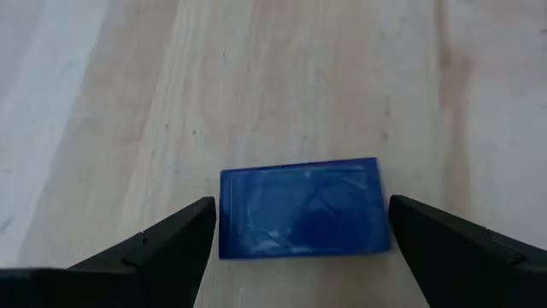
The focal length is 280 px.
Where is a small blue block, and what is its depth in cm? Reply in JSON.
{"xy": [302, 210], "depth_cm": 10.2}
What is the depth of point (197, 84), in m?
0.146
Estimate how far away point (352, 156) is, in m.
0.123
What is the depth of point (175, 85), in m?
0.147
